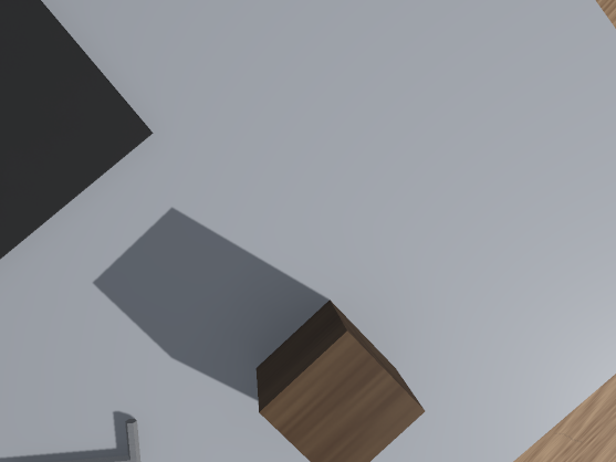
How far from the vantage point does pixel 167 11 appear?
0.231m

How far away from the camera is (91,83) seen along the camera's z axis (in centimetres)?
22.8

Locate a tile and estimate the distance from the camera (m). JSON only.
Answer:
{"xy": [18, 119], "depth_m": 0.227}

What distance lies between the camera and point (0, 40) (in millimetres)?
222

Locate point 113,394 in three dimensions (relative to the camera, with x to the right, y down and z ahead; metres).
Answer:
(-0.082, 0.069, 0.251)

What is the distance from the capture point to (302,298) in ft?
0.832

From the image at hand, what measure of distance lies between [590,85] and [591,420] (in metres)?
0.152

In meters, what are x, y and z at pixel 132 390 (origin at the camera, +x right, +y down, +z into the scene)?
(-0.075, 0.068, 0.251)

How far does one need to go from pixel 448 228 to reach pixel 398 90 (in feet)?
0.203

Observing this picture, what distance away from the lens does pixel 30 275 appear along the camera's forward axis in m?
0.240

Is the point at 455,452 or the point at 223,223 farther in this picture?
the point at 455,452

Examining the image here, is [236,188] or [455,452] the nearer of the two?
[236,188]

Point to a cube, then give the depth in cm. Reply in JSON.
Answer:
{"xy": [334, 395], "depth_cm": 21.5}

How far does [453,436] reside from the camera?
27.1 centimetres

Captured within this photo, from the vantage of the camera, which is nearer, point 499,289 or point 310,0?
point 310,0

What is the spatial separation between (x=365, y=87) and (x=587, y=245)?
0.121 metres

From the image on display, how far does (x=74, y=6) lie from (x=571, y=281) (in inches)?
9.27

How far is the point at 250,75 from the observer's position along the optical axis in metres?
0.238

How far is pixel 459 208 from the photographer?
256 millimetres
